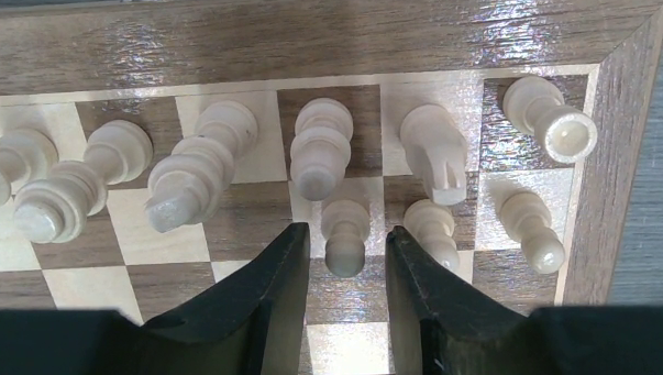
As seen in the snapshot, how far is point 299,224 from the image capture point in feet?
0.465

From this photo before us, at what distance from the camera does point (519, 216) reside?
0.480 feet

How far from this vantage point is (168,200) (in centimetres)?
9.7

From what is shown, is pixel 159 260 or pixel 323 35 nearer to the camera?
pixel 323 35

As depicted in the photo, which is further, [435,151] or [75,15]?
[75,15]

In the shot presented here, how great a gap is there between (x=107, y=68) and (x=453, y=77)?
10.1cm

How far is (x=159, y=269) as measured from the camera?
0.172m

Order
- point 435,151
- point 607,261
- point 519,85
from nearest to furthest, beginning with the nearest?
point 435,151 < point 519,85 < point 607,261

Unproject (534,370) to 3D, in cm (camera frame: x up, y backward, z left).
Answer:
(-1.4, -3.5, -1.5)

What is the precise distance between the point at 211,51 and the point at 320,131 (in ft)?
0.141

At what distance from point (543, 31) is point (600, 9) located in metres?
0.016

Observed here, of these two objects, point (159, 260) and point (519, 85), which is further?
point (159, 260)

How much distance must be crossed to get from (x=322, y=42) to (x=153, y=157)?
65 millimetres

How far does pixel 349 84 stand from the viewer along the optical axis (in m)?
0.139

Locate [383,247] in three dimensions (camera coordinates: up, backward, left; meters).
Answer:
(-0.021, -0.164, -0.018)

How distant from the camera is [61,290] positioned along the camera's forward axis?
177 mm

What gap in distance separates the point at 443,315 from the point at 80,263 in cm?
14.4

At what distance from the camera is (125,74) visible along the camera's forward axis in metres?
0.141

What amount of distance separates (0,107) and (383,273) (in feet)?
0.434

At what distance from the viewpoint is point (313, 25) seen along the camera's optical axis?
13.3cm

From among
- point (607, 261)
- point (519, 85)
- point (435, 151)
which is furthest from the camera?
point (607, 261)

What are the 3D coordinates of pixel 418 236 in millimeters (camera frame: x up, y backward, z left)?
(-15, -149, -27)

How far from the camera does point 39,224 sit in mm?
108
